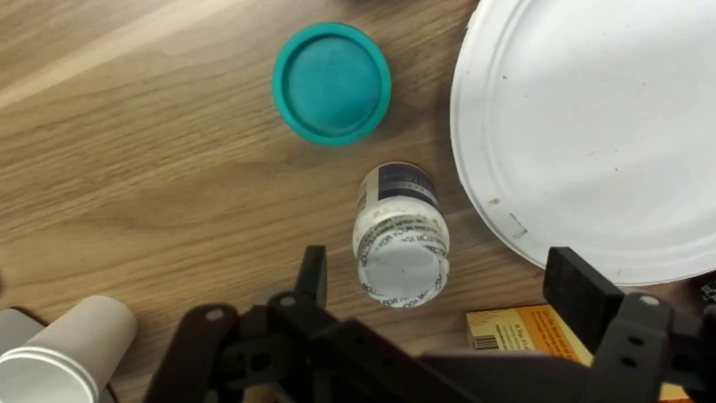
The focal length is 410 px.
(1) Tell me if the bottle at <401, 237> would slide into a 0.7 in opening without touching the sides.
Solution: no
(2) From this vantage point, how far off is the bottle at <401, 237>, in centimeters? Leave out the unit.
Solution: 16.9
